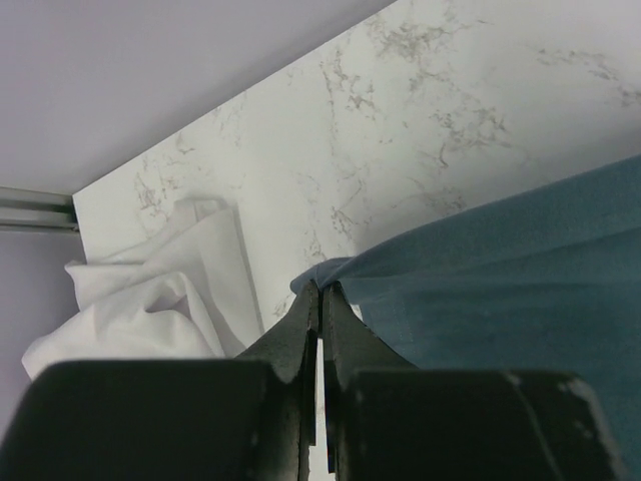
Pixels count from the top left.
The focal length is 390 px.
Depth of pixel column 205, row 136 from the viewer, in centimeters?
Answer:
Roughly 29.7 centimeters from the viewpoint.
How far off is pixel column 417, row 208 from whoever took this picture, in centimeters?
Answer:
I'd estimate 23.4 centimeters.
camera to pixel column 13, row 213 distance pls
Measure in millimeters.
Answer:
I'd estimate 339 millimeters.
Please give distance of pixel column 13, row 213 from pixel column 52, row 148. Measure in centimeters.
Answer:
Straight line: 9.3 centimeters.
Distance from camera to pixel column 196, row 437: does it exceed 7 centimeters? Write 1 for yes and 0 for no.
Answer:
0
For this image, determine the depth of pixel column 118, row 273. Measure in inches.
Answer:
Somewhere near 12.5 inches.
